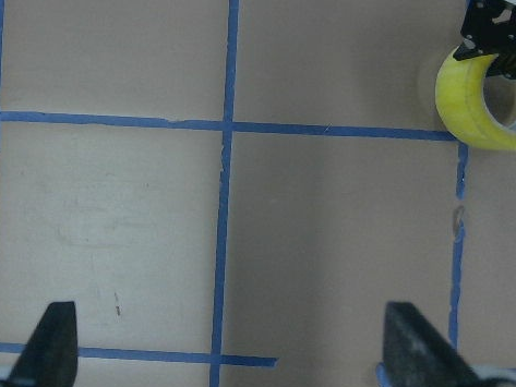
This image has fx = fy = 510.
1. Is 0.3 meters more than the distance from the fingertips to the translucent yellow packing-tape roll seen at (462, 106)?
no
